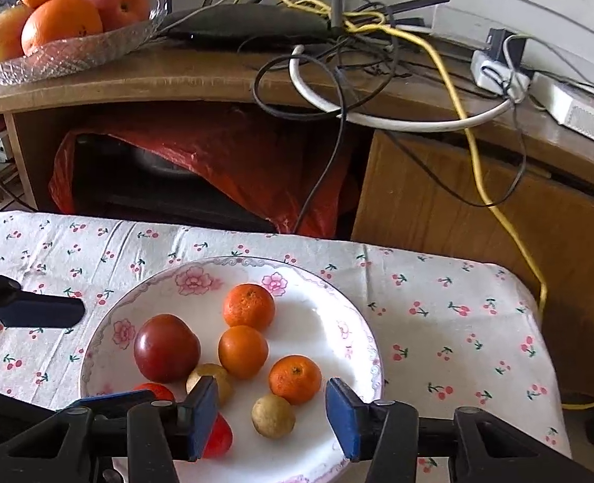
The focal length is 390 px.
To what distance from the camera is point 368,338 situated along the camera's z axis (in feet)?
0.741

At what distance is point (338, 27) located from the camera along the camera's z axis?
1.239 ft

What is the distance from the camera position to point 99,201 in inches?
17.19

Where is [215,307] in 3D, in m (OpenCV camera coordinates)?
(-0.057, 0.046, 0.266)

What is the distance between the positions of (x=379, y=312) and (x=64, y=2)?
38.5 centimetres

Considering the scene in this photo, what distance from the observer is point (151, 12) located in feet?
1.159

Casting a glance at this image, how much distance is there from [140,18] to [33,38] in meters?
0.119

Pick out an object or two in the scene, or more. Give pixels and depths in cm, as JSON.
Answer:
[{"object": "wooden cabinet", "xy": [458, 215], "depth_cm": 31.2}, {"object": "large dark-red tomato", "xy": [167, 348], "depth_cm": 20.8}, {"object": "white floral plate", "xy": [329, 297], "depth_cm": 25.4}, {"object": "table", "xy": [458, 321], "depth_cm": 27.8}]

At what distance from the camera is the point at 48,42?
0.857 feet

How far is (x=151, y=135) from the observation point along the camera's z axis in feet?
1.293

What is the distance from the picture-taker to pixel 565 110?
31.8cm

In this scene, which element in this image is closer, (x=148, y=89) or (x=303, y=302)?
(x=303, y=302)

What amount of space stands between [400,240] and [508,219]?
0.327ft

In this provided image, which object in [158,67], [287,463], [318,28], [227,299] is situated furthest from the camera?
[318,28]

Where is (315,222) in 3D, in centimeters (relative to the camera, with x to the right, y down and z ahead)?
(2.1, -2.2, 44.8)

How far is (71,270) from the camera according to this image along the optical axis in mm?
294

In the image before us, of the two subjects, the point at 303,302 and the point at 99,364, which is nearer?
the point at 99,364

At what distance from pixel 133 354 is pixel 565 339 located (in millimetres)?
403
